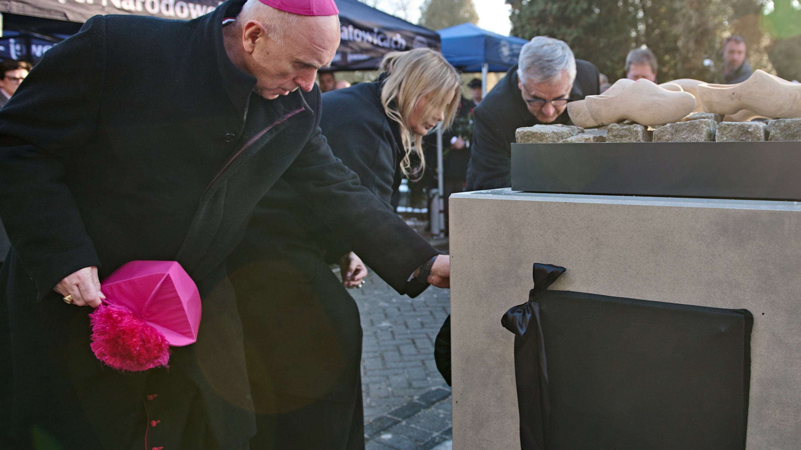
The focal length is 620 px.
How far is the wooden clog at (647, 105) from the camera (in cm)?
139.5
